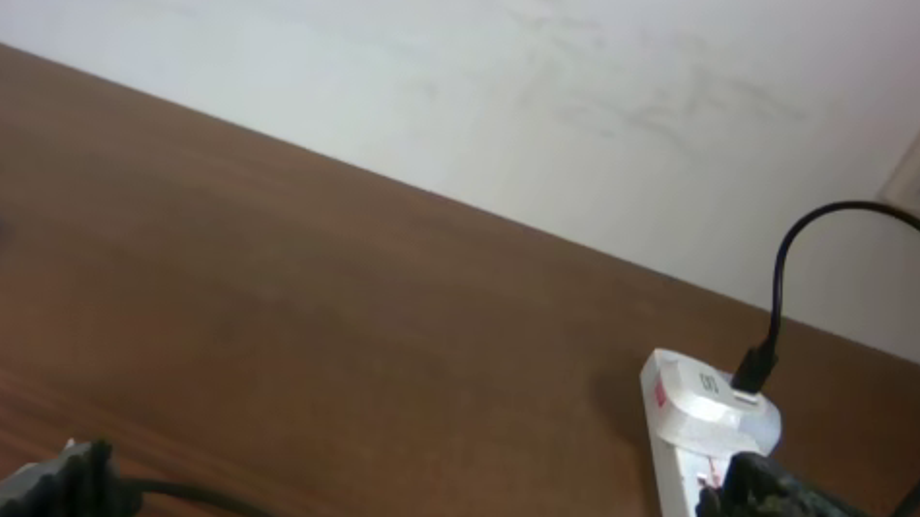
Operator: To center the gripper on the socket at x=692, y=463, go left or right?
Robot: Right
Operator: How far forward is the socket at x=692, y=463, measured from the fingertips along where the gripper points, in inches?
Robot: 7.7 in
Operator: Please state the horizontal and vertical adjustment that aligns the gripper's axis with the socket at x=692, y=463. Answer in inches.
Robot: 5.8 in to the right / 7.2 in down
